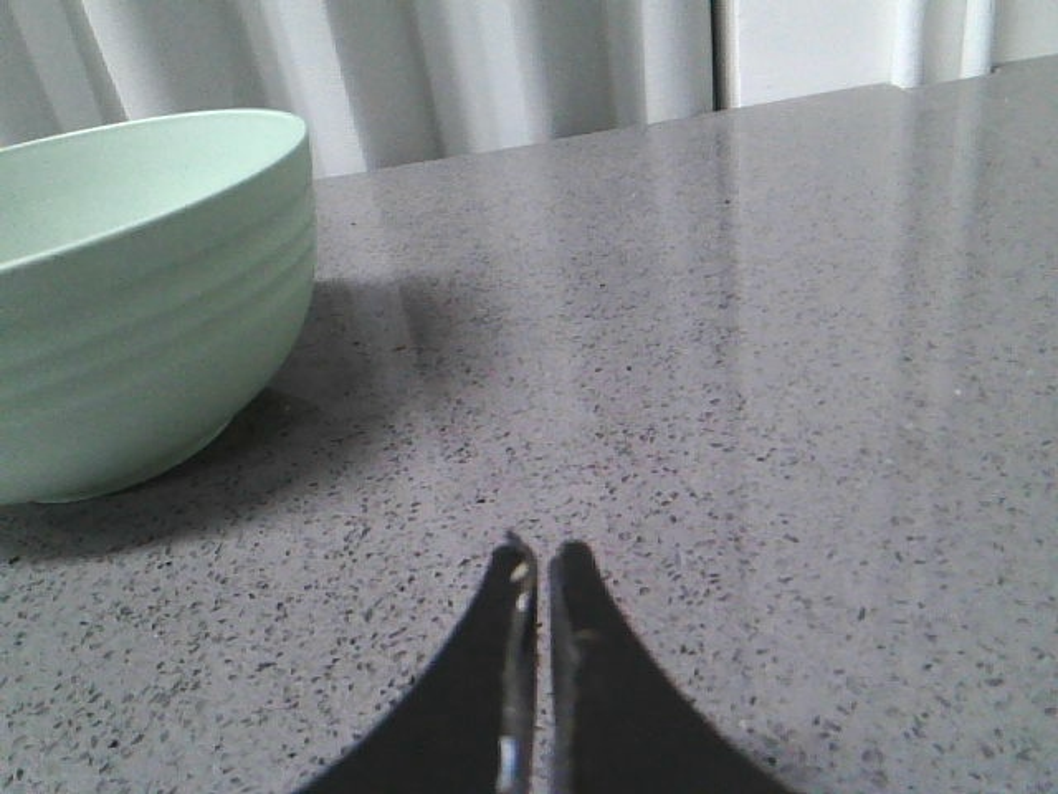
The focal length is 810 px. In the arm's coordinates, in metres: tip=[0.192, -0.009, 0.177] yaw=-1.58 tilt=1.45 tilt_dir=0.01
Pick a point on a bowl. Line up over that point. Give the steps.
Bowl: at (159, 235)
Where the gripper would land: below the image
Gap right in the image ~ -0.091 m
Gap up in the image ~ 0.115 m
Image right, in the arm's axes = (cos(yaw), sin(yaw)) = (cos(-1.58), sin(-1.58)) = (-0.009, -1.000)
Image up, in the arm's axes = (-sin(yaw), cos(yaw)) = (1.000, -0.009)
Move = gap right * image right + gap up * image up = -0.091 * (-0.009, -1.000) + 0.115 * (1.000, -0.009) = (0.116, 0.090) m
New position = tip + move = (0.192, -0.009) + (0.116, 0.090) = (0.308, 0.081) m
Length of the move = sqrt(0.116**2 + 0.090**2) = 0.147 m
Lined up before moving (within 0.02 m)? 0.147 >= 0.02, so no
